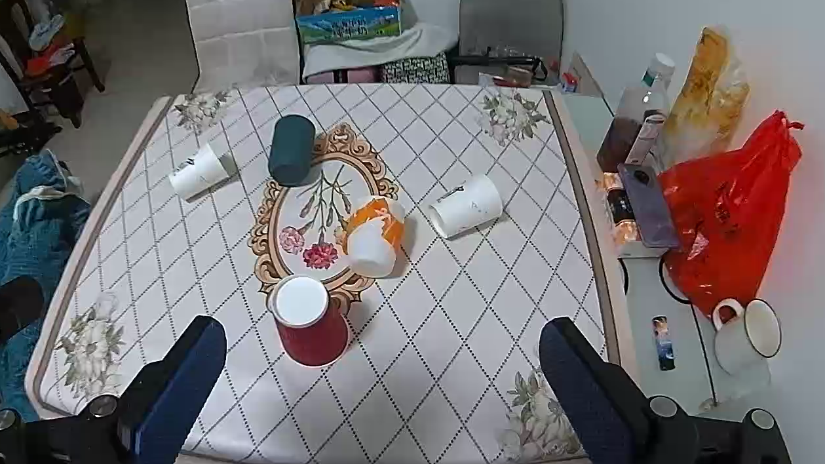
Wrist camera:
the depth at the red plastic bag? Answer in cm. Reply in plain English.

From where the picture was taken, the red plastic bag is about 42.9 cm away.

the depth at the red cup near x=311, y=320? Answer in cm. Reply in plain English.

From where the picture was taken, the red cup near x=311, y=320 is about 39.3 cm away.

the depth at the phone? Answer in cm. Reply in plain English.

From where the picture was taken, the phone is about 53.7 cm away.

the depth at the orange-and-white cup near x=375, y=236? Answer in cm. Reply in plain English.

From where the picture was taken, the orange-and-white cup near x=375, y=236 is about 50.0 cm away.

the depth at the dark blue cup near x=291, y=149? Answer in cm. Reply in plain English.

From where the picture was taken, the dark blue cup near x=291, y=149 is about 62.8 cm away.

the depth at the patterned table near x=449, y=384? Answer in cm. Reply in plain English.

From where the picture was taken, the patterned table is about 44.5 cm away.

